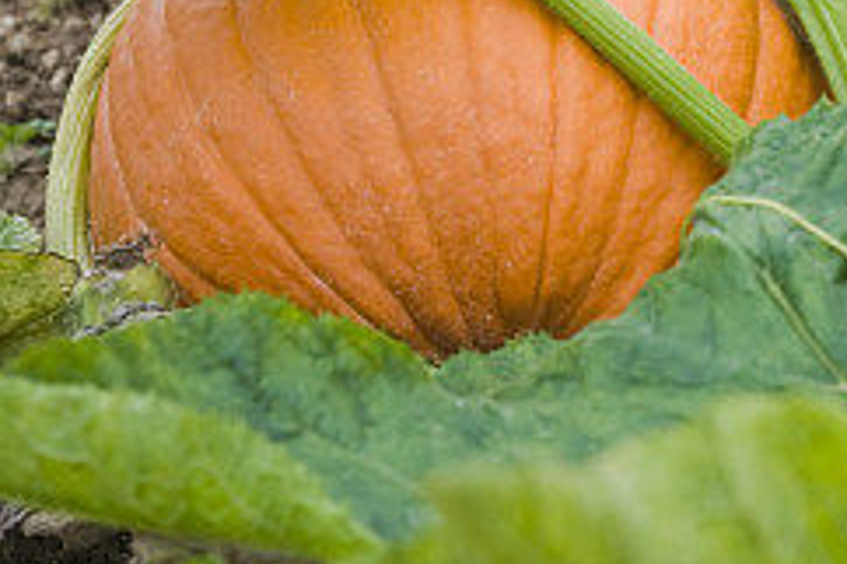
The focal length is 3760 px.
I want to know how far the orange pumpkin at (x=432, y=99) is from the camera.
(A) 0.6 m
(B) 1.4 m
(B)
